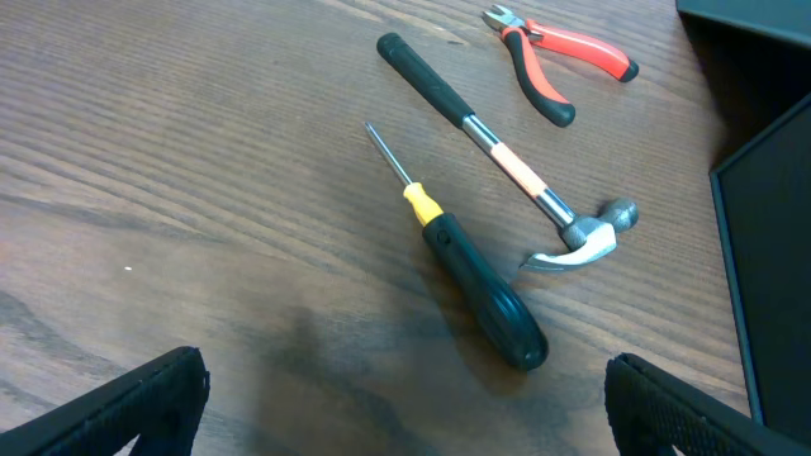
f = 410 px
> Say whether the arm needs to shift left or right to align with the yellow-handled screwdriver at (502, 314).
Right!
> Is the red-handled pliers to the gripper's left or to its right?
From what I can see, right.
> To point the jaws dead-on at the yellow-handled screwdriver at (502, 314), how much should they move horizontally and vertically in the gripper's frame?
Shift 39mm right and 34mm down.
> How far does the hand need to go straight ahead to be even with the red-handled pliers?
Around 229mm forward.
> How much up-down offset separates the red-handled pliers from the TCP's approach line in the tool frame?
You need 70mm up.
